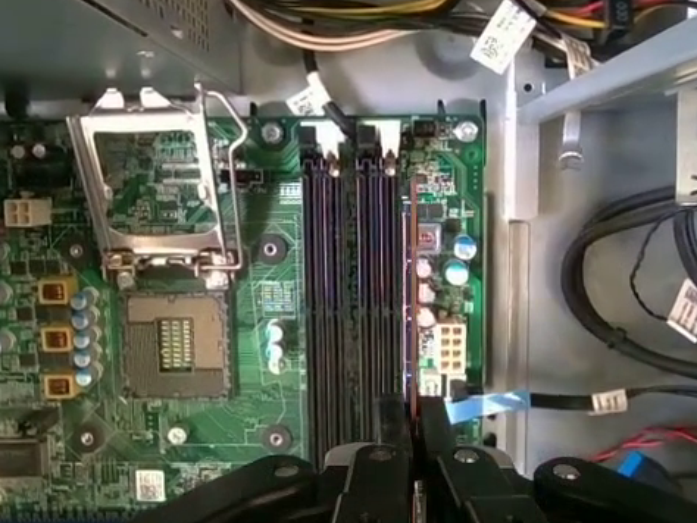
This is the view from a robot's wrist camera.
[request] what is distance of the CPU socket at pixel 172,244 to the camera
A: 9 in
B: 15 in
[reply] A
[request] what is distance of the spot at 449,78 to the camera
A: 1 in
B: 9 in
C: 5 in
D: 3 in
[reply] B
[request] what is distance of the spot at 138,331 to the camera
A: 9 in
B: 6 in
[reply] A
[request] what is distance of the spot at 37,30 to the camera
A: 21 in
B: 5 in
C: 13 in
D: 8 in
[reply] B
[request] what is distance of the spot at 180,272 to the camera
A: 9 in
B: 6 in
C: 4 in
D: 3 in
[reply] A
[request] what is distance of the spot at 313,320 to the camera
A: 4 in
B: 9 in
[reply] B
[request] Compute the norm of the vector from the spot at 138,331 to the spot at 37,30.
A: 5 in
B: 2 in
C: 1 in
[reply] A
